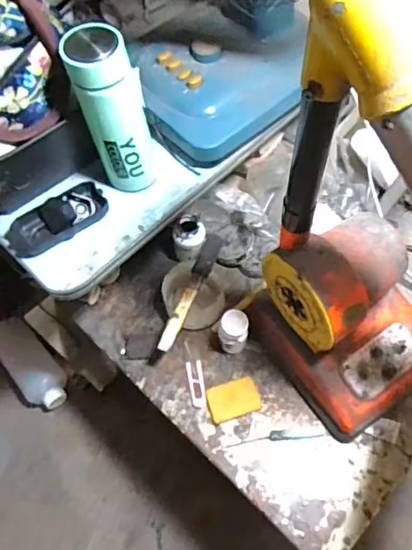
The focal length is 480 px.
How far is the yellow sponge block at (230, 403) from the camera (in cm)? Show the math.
Endpoints: (208, 408), (258, 390)
Physical size: about 7.5 cm
Apparent size = sqrt((258 - 208)^2 + (408 - 390)^2) = 53 px
Depth = focal length * physical size / apparent size = 480 * 7.5 / 53 = 67.9 cm
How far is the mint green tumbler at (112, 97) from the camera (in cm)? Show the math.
Endpoints: (83, 23), (148, 187)
Physical size: about 20.0 cm
Apparent size = sqrt((148 - 83)^2 + (187 - 23)^2) = 176 px
Depth = focal length * physical size / apparent size = 480 * 20.0 / 176 = 54.5 cm
